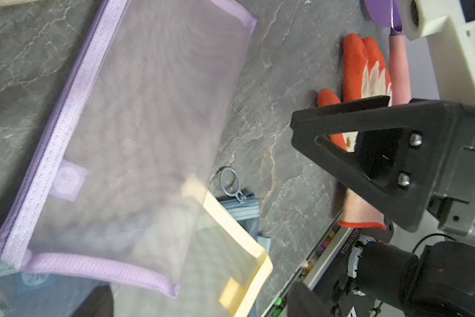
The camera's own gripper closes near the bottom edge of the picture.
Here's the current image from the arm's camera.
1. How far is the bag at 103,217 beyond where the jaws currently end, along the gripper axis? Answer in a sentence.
Counting only the direction the gripper points, the bag at 103,217 is ahead of the jaw tips by 0.091 meters.
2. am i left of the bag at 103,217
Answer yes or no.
no
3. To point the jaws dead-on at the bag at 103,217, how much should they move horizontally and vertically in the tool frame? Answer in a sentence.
It's 0.060 meters left and 0.048 meters down in the gripper's frame.
